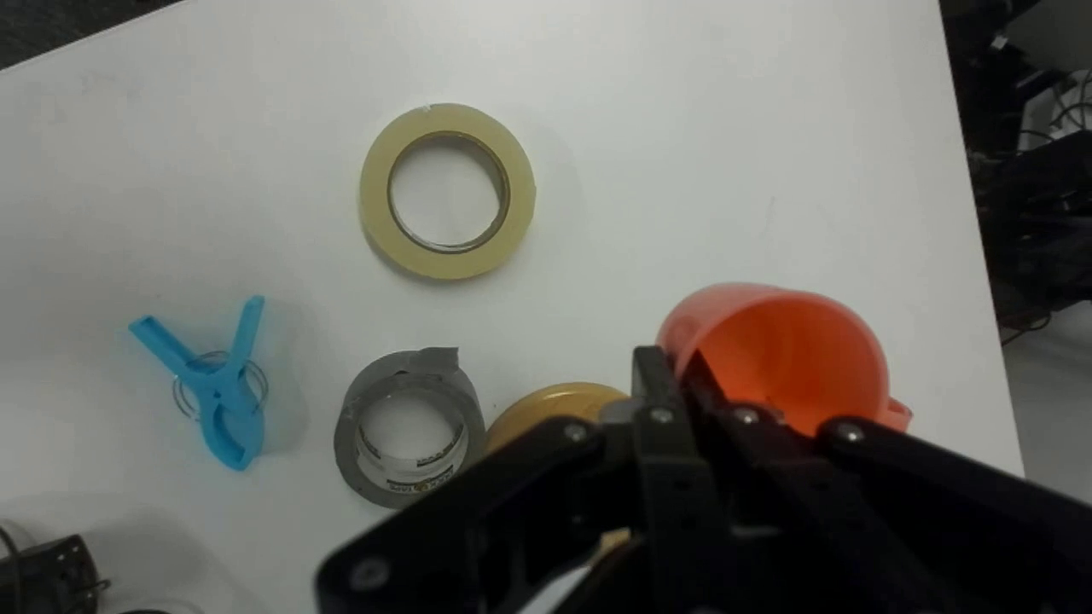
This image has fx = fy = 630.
Suppose the tan tape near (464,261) gets carried past the blue clip to its far side. Would it go left or right across the image? Format: JSON -> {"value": "left"}
Reading the picture downward from its upper edge, which comes last, the tan tape or the blue clip? Format: JSON -> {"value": "the blue clip"}
Does nudging the orange cup on its left side, as the camera sees it, move it closer or farther, relative to the tan tape? Format: JSON -> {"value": "farther"}
If the camera focused exactly on the tan tape, would the orange cup be blurred because it lies behind the focus or in front of the focus? Format: JSON -> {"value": "in front of the focus"}
Filling the blank in 'the blue clip is to the ___ of the orange cup', which word makes it false, left or right? Format: JSON -> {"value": "right"}
In a re-render with exponential distance fog, which would show weaker contrast, the orange cup or the tan tape? Format: JSON -> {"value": "the tan tape"}
